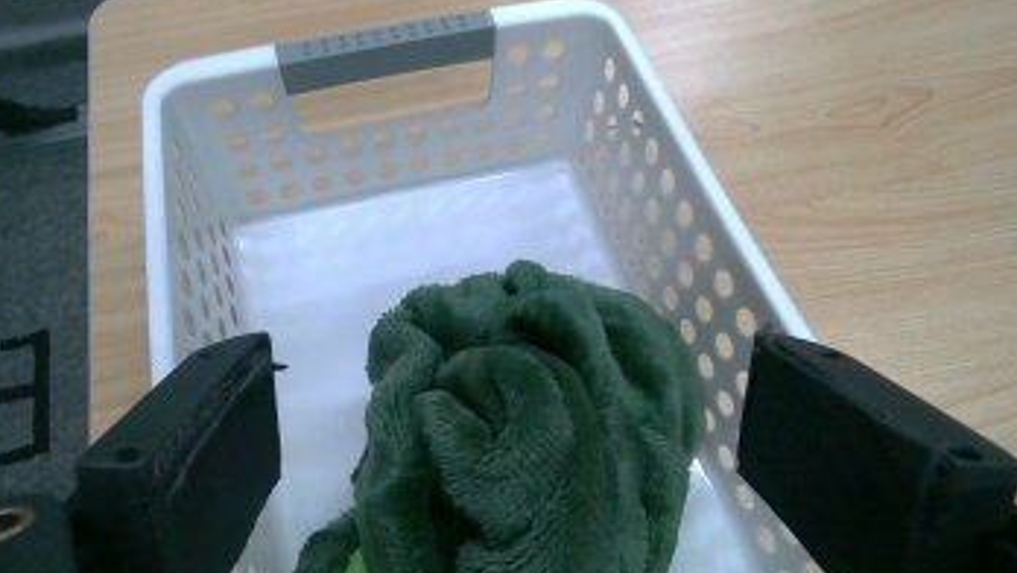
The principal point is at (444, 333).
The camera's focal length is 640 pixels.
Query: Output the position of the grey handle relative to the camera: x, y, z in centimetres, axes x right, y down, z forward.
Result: -2.0, -10.2, 22.8
